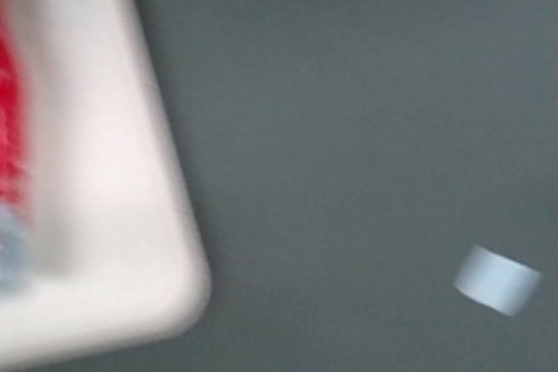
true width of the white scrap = 4.0 cm
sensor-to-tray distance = 44.5 cm
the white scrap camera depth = 45.6 cm
